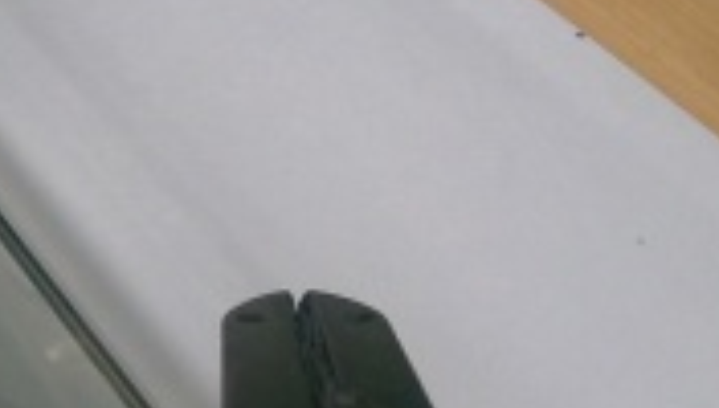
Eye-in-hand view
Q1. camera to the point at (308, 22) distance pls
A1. 27.4 cm

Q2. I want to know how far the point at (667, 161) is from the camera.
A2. 26.3 cm

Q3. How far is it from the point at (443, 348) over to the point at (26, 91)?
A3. 13.2 cm

